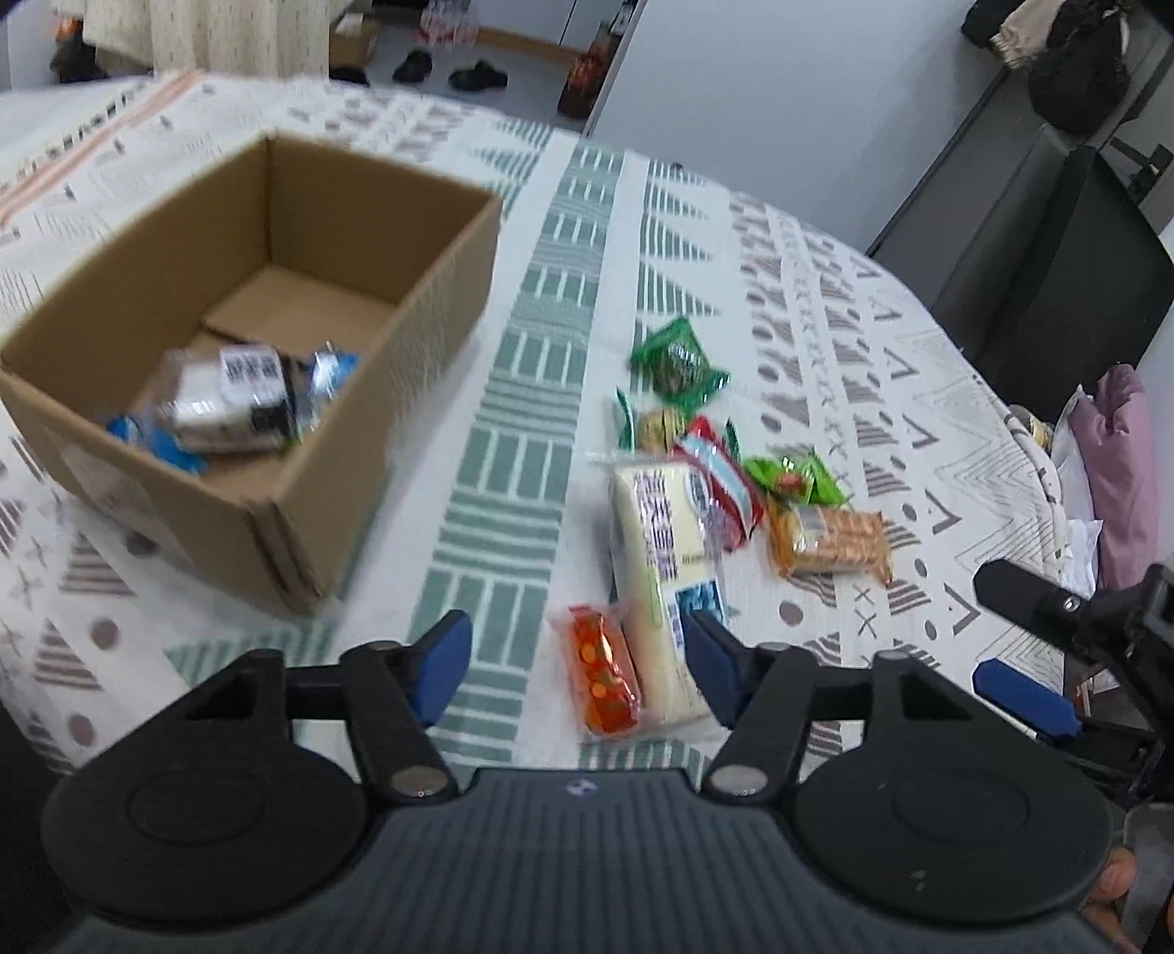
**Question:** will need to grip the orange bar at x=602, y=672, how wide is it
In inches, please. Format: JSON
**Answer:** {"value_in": 1.0}

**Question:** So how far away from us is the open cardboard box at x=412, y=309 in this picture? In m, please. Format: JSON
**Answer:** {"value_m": 0.178}

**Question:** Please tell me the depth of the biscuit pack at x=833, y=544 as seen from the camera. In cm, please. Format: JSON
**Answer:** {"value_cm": 28.6}

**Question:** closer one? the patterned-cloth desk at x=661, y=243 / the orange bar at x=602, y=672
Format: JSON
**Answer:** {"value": "orange bar"}

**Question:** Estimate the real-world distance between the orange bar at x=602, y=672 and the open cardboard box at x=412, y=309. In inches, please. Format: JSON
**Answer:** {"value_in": 6.2}

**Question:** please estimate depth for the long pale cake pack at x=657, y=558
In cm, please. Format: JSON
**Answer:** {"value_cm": 22.4}

